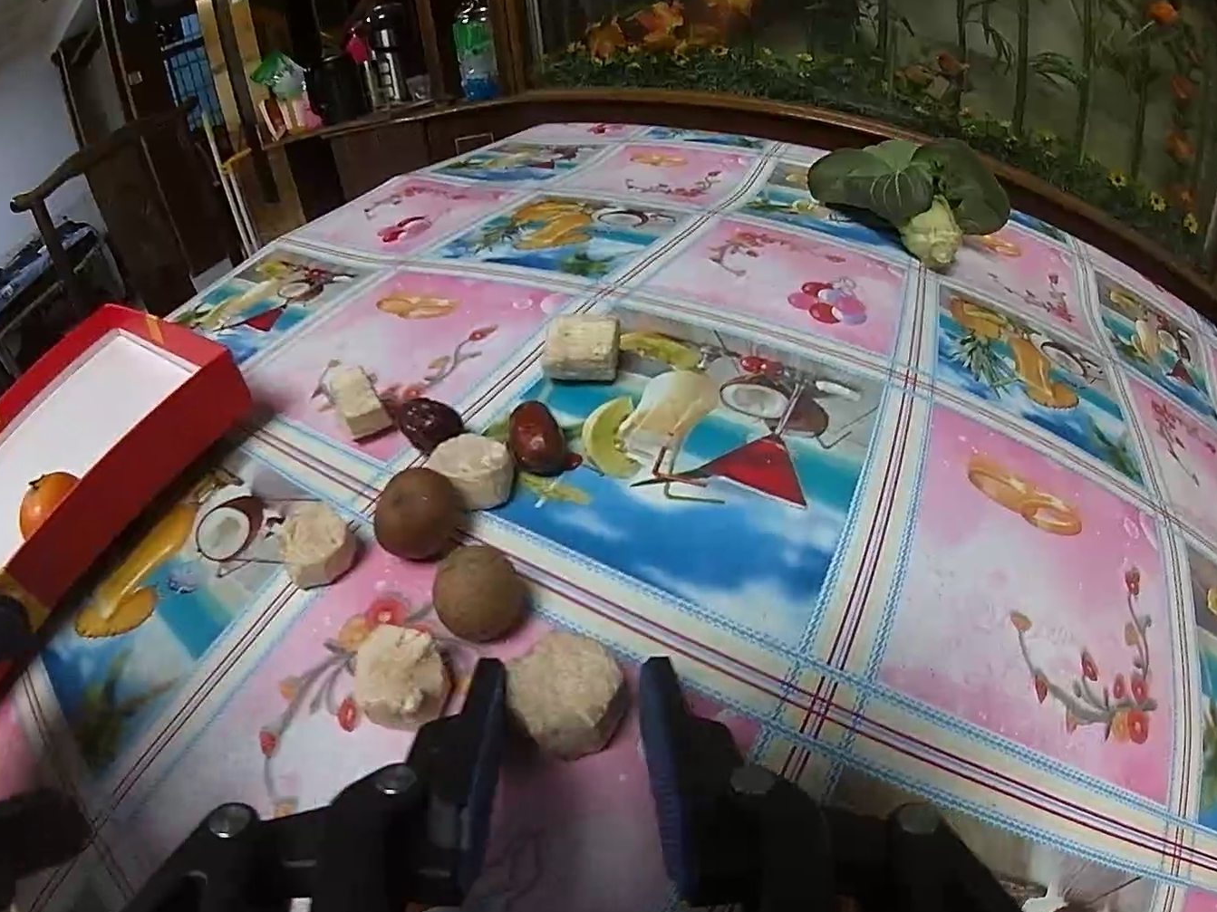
<question>Distance of the pale chunk from the lens, in inches? Reply in plain English.</question>
<answer>In this image, the depth of the pale chunk is roughly 4.4 inches.</answer>
<question>Grasp planning: width of the pale chunk, in inches? Reply in plain English.</question>
<answer>Measured across, the pale chunk comes to 1.0 inches.</answer>
<question>Give me the depth of the leafy green vegetable. [inches] Reply in plain English.</question>
<answer>The camera is separated from the leafy green vegetable by 9.8 inches.</answer>
